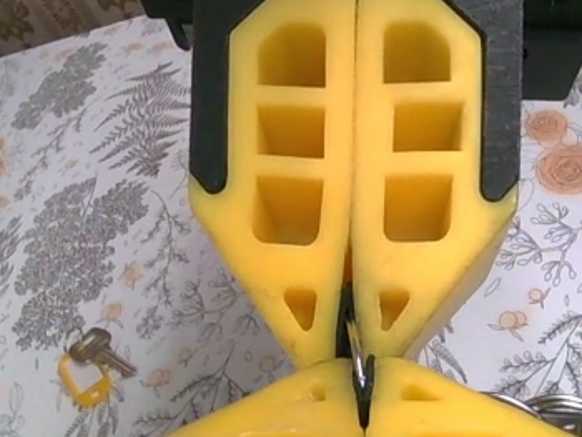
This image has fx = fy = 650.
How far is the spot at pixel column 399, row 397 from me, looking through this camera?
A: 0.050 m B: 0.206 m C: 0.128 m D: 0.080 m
D: 0.080 m
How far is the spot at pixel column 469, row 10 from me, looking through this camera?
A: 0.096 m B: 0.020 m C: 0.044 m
A: 0.096 m
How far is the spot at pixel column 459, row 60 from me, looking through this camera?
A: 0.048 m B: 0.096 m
B: 0.096 m
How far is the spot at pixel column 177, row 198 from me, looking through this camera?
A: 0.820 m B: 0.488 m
B: 0.488 m
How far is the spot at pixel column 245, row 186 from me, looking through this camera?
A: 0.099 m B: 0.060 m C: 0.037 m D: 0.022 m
A: 0.099 m
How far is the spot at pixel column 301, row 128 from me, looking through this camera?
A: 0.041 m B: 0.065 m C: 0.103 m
C: 0.103 m
